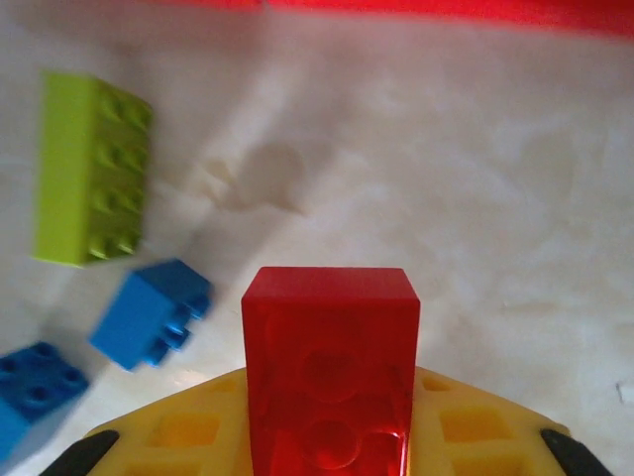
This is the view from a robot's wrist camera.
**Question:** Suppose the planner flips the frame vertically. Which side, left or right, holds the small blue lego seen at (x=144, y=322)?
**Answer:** Left.

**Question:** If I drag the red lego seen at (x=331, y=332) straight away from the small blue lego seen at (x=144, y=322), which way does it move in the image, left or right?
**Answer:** Right.

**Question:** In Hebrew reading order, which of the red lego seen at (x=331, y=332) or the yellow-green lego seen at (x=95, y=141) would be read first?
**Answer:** The red lego.

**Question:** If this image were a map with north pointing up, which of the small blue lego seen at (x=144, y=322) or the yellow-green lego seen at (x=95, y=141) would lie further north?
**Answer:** The yellow-green lego.

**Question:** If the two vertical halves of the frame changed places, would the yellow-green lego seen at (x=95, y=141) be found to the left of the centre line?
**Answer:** No.

